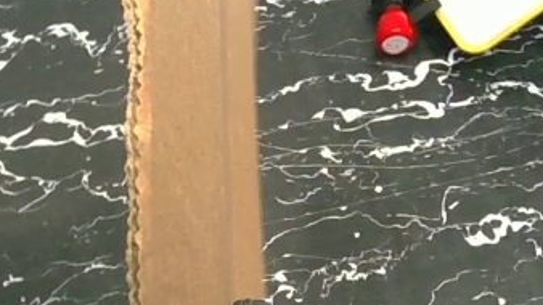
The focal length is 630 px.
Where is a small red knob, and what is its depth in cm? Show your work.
Location: (392, 26)
Edges: (396, 7), (396, 55)
Size in pixels = 55 - 7 = 48 px
True size ≈ 4.4 cm
Depth = focal length · true size / size in pixels = 630 · 4.4 / 48 = 57.8 cm
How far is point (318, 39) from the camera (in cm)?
61.6
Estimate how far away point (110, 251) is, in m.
0.52
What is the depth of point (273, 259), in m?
0.52
